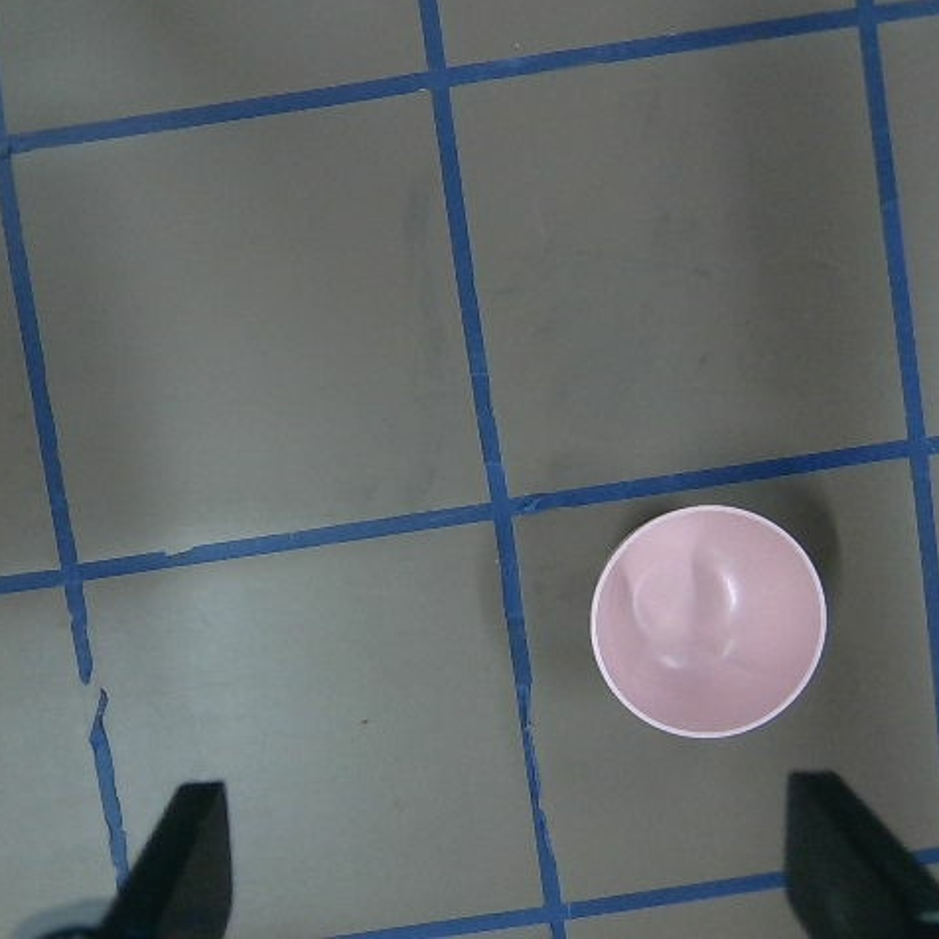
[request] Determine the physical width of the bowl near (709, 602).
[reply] About 11.7 centimetres.
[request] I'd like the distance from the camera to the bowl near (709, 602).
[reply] About 51.4 centimetres.
